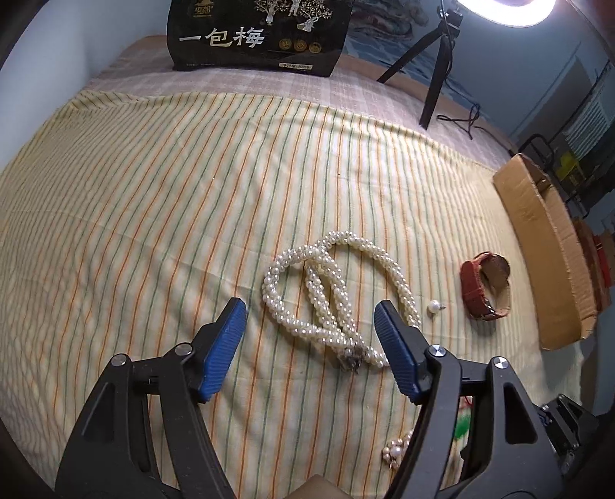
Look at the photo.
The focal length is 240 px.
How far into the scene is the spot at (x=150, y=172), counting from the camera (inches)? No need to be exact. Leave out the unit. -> 6
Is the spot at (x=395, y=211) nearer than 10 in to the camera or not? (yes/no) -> yes
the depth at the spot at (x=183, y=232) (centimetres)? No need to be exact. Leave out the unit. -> 13
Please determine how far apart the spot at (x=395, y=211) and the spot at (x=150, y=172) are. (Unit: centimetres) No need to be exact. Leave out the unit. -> 19
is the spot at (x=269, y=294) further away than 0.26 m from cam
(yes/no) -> no
